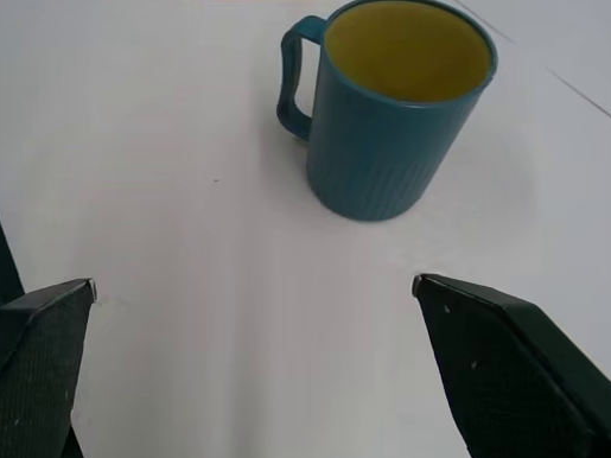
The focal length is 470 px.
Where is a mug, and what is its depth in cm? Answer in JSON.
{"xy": [402, 106], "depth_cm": 20.1}
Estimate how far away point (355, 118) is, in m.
0.215
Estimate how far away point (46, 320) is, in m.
0.078
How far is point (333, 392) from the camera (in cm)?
22.6
